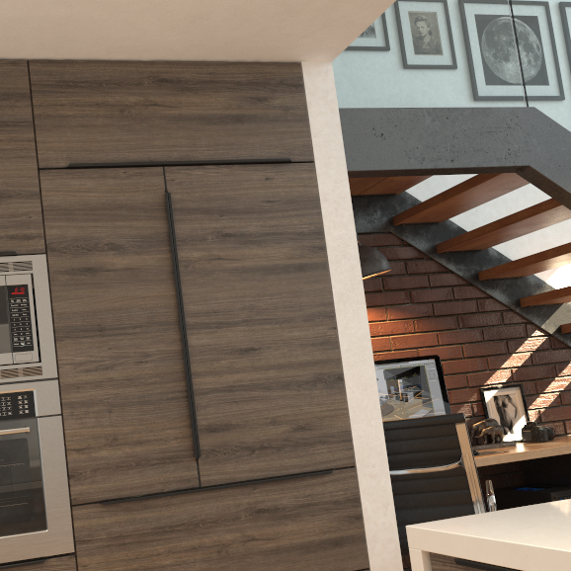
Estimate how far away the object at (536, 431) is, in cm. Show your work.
Opposite edges: (522, 431), (554, 431)
True size ≈ 18.1 cm
Apparent size = 554 - 522 = 32 px
Focal length ≈ 880 px
Distance = focal length * true size / apparent size = 880 * 18.1 / 32 = 497.8 cm
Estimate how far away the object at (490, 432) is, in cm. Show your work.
Opposite edges: (470, 441), (509, 430)
True size ≈ 22.2 cm
Apparent size = sqrt((509 - 470)^2 + (441 - 430)^2) = 41 px
Distance = focal length * true size / apparent size = 880 * 22.2 / 41 = 476.5 cm
